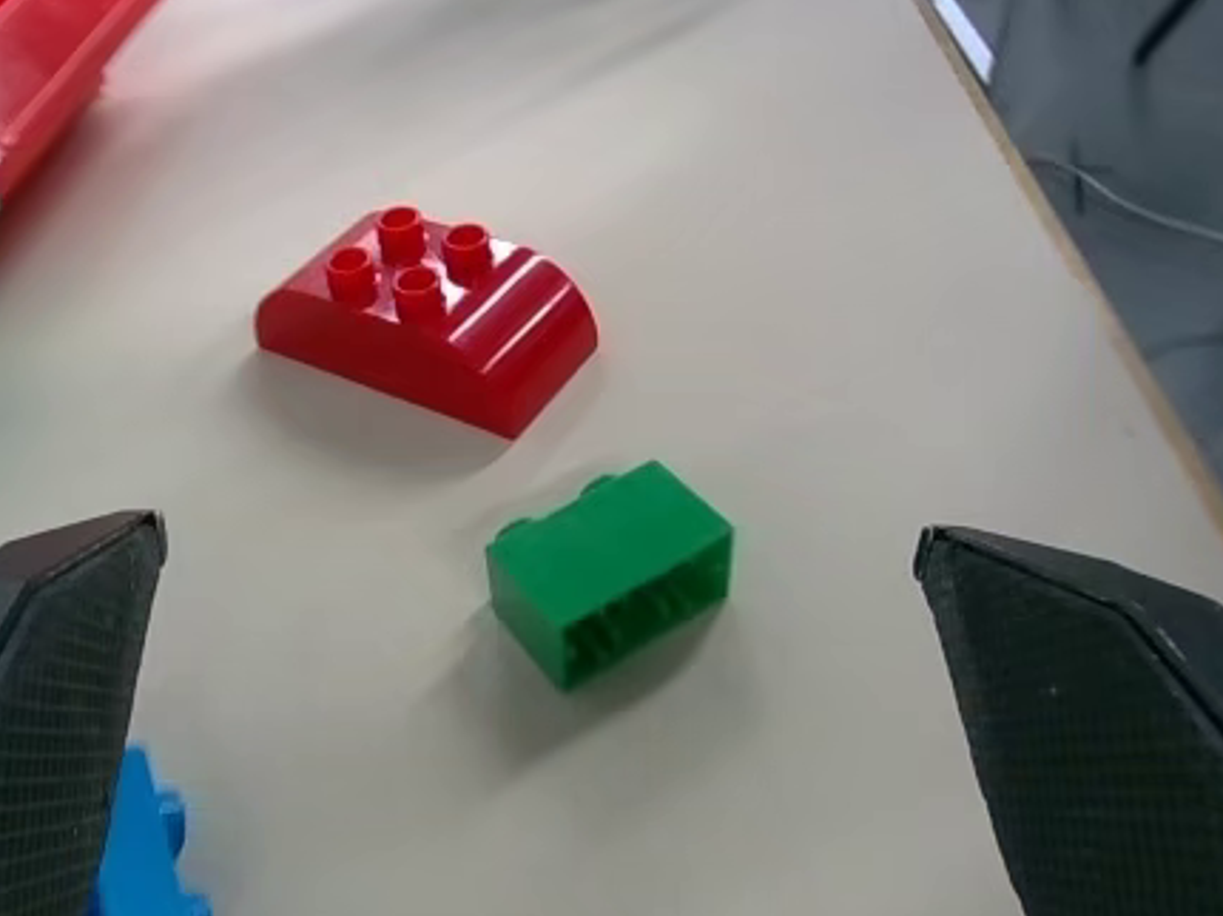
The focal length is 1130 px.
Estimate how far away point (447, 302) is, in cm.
21.1
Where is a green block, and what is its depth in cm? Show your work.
Pixel: (598, 576)
Edges: (507, 626), (709, 509)
Span in the image = √((709 − 507)² + (626 − 509)²) = 233 px
Physical span ≈ 3.5 cm
Distance from the camera = focal length × physical span ÷ span in the image = 1130 × 3.5 ÷ 233 = 17.0 cm
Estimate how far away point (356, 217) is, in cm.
26.7
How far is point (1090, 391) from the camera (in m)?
0.189
